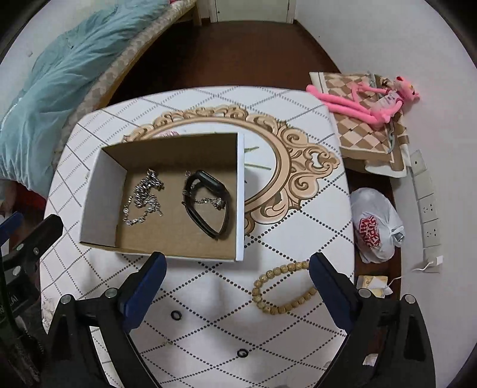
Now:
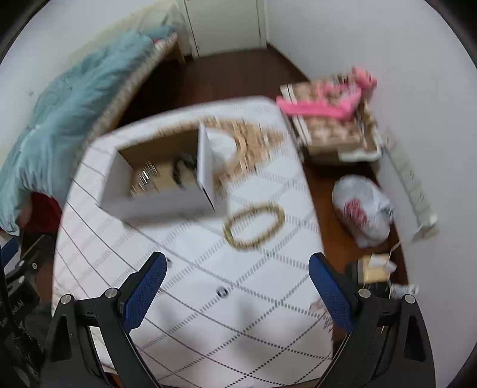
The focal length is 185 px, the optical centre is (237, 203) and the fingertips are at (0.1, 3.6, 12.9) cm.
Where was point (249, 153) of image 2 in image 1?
[292, 179]
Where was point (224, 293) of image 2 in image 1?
[243, 353]
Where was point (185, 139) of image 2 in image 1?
[207, 146]
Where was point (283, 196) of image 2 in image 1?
[329, 246]
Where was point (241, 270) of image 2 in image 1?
[265, 333]
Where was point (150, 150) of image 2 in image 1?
[154, 150]
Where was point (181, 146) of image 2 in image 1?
[200, 155]
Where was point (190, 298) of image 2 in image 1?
[204, 352]
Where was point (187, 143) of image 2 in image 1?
[210, 152]
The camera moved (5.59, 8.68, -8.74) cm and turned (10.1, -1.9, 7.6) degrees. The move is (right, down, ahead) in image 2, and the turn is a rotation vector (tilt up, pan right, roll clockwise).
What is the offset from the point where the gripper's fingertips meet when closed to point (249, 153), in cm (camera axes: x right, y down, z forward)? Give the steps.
Same point in image 1: (292, 179)
Lens distortion: small
With the camera's turn undone = (292, 179) rotated by (-10.1, 1.9, -7.6) degrees = (297, 204)
Disparity in y = 204 - 153 = 51 px
Pixels from centre = 204 - 203 = 1 px
Depth = (focal length * move down - pixels from centre * move ahead) / disparity = (185 * 8.68 - 1 * (-8.74)) / 51 = (1605.8 - (-8.74)) / 51 = 1614.54 / 51 = 31.7 cm
Right of the camera ≈ 2.1 cm
Down from the camera ≈ -8.8 cm
Offset = (right, down, depth) - fingertips = (2.1, -8.8, 31.7) - (0.1, 3.6, 12.9) = (2.0, -12.4, 18.8) cm
Would closing now pinch that exact spot? no
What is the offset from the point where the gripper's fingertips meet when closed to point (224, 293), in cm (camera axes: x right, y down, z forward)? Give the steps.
Same point in image 1: (243, 353)
Lens distortion: too large to triangulate
Depth ≈ 22.1 cm
Right of the camera ≈ -1.7 cm
Down from the camera ≈ 11.9 cm
Offset = (right, down, depth) - fingertips = (-1.7, 11.9, 22.1) - (0.1, 3.6, 12.9) = (-1.8, 8.3, 9.2) cm
Would closing now pinch that exact spot? no
